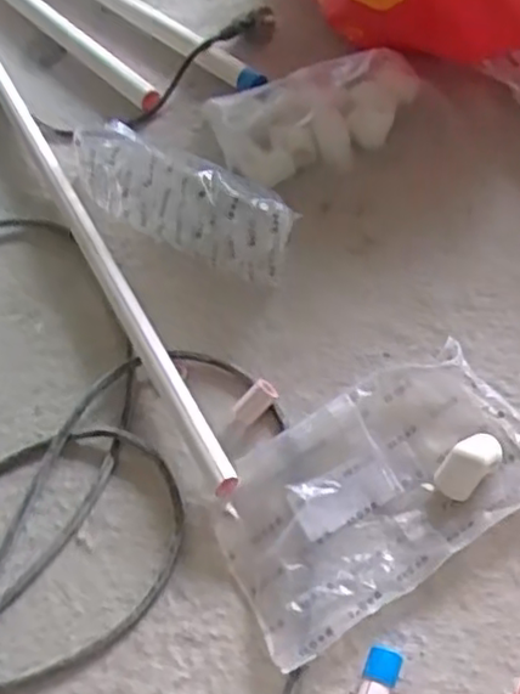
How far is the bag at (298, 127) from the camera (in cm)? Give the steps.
Opposite edges: (220, 149), (421, 82)
Actual size ≈ 20.4 cm
Size in pixels = √((421 − 220)² + (149 − 82)²) = 212 px
Focal length ≈ 780 px
Depth = focal length × actual size / size in pixels = 780 × 20.4 / 212 = 75.1 cm
